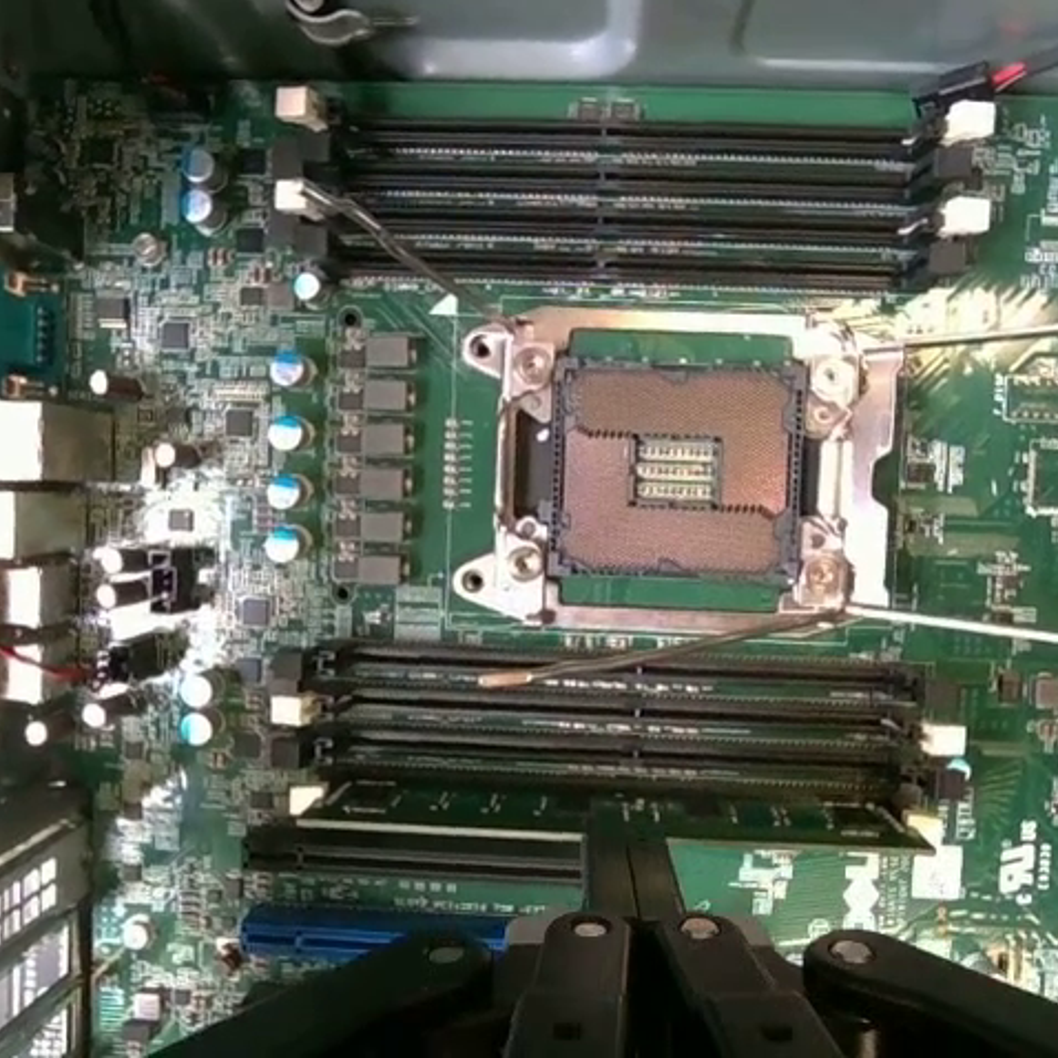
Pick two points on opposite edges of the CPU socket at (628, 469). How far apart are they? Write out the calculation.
Physical size ≈ 8.6 cm
Edge pixels: (497, 464), (871, 481)
Size in pixels = √((871 - 497)² + (481 - 464)²) = 374 px
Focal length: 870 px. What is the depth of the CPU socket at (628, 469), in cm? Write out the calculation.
Depth = focal length · physical size / size in pixels = 870 · 8.6 / 374 = 20.0 cm
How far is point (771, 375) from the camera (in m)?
0.205
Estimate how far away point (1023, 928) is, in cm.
21.0
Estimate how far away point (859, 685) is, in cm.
20.6
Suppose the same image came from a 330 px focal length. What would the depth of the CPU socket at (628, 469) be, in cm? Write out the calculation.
Depth = focal length · physical size / size in pixels = 330 · 8.6 / 374 = 7.6 cm
